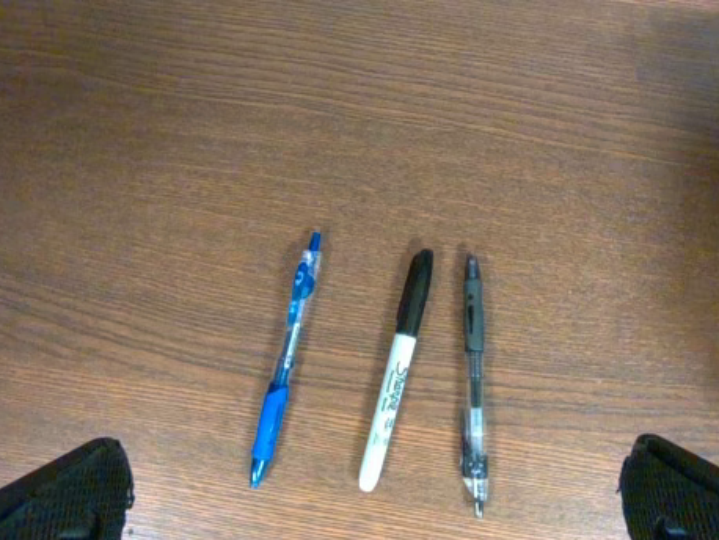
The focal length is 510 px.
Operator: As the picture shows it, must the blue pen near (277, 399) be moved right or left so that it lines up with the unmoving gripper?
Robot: Right.
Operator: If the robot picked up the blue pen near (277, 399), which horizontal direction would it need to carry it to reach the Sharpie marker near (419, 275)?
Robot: Right.
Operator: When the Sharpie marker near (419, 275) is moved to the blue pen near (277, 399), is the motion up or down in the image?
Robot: Down.
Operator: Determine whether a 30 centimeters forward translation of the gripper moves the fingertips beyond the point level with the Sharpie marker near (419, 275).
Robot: Yep.
